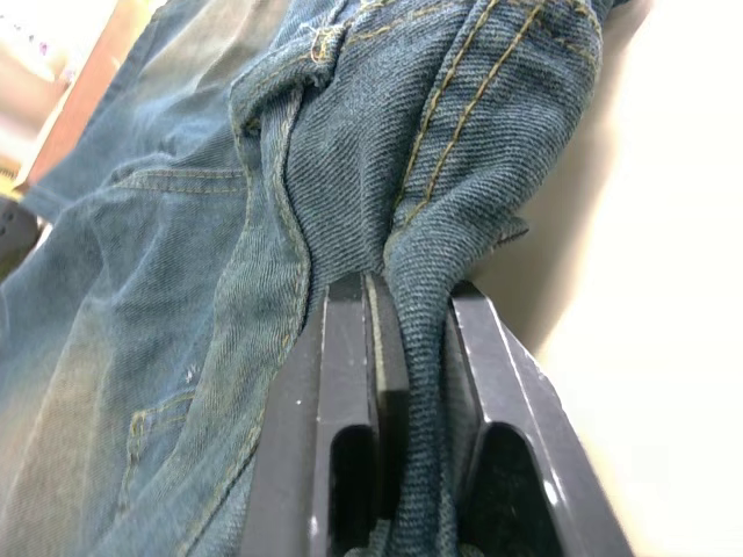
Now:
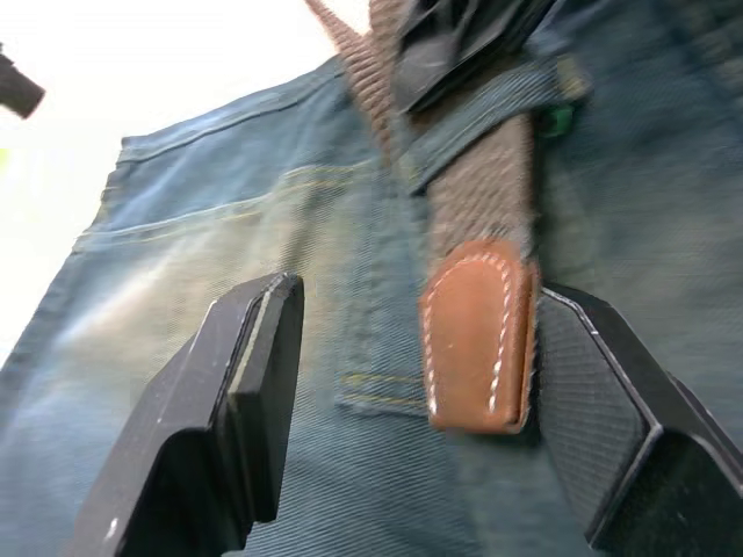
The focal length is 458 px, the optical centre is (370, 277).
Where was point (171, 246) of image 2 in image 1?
out of view
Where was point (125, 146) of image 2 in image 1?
out of view
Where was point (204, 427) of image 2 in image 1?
on the gripper
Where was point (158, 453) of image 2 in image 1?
on the gripper
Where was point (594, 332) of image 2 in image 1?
on the gripper
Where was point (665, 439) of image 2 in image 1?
on the gripper
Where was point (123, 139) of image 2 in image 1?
out of view
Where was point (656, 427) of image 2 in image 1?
on the gripper
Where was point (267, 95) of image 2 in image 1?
out of view
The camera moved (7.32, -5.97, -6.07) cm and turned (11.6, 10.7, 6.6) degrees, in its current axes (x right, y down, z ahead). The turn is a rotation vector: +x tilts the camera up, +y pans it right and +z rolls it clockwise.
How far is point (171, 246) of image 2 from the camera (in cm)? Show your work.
In image 1: out of view, so can't triangulate
Depth by eye ≈ 23.1 cm
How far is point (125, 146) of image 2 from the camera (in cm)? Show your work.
In image 1: out of view, so can't triangulate
Depth by eye ≈ 32.9 cm
